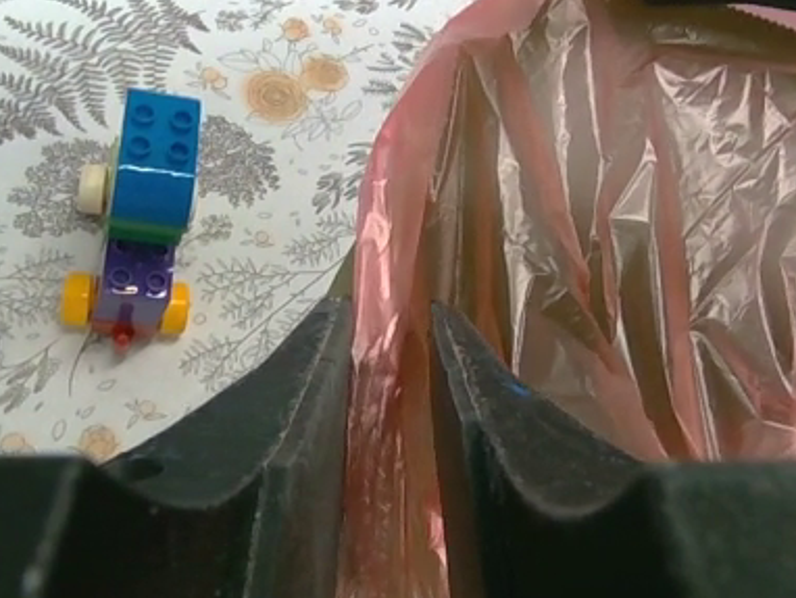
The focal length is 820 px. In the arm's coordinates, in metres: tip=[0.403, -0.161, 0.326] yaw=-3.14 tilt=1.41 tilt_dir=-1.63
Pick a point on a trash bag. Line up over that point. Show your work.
Trash bag: at (728, 234)
Going straight down, the gripper lands at: (390, 318)
Error right in the picture ≈ 0.095 m
Error up in the picture ≈ 0.043 m
Picture right, in the arm's axes = (cos(yaw), sin(yaw)) = (cos(-3.14), sin(-3.14)) = (-1.000, -0.002)
Picture up, in the arm's axes = (-sin(yaw), cos(yaw)) = (0.002, -1.000)
Move = error right × picture right + error up × picture up = 0.095 × (-1.000, -0.002) + 0.043 × (0.002, -1.000) = (-0.095, -0.043) m
Goal = tip + move = (0.403, -0.161) + (-0.095, -0.043) = (0.308, -0.204) m
Distance to move = √((-0.095)² + (-0.043)²) = 0.104 m
Lined up before the move (within 0.02 m)? 0.104 ≥ 0.02, so no
